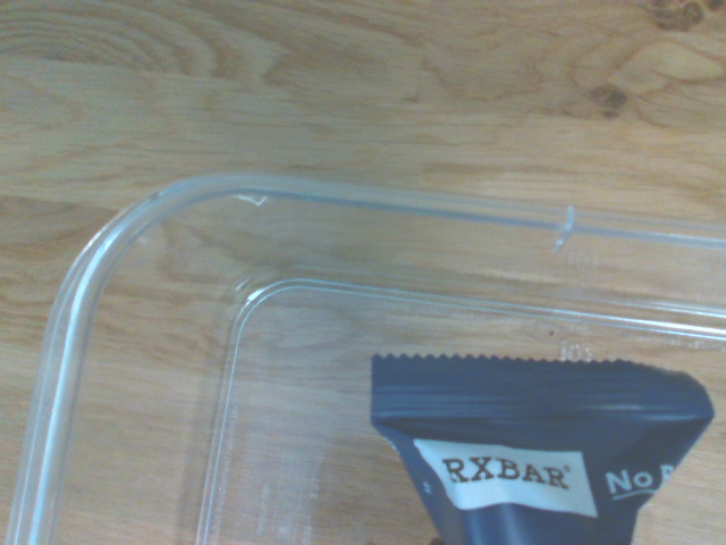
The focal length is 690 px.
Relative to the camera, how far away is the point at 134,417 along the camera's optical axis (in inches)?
9.48

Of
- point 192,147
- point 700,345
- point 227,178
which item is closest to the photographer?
point 227,178

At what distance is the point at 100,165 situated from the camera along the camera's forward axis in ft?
0.831

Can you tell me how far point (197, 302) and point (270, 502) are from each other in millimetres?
73

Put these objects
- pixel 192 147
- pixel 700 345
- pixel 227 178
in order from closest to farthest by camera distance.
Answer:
pixel 227 178, pixel 700 345, pixel 192 147

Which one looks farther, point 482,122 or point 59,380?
point 482,122

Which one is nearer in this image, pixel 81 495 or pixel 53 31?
pixel 81 495

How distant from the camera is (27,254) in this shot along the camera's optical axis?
0.251 metres

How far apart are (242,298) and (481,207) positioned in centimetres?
9.0

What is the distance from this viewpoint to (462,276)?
0.783 ft

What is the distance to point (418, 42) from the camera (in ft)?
0.821

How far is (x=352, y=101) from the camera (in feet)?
0.818

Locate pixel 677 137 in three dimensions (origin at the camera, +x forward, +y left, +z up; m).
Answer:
(0.240, -0.108, 0.044)

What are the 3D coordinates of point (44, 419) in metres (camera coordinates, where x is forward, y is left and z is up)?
(0.169, 0.078, -0.037)

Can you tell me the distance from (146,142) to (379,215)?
0.090 metres

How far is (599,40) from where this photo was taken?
246mm

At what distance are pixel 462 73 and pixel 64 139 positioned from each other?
0.484 ft

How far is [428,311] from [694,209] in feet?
0.318

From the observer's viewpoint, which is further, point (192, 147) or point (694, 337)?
point (192, 147)

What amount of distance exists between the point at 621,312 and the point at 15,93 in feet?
0.761

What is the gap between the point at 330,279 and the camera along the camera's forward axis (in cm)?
24.2

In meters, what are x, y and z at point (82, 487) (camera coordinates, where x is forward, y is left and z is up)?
(0.239, 0.097, -0.076)

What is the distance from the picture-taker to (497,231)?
0.239 m
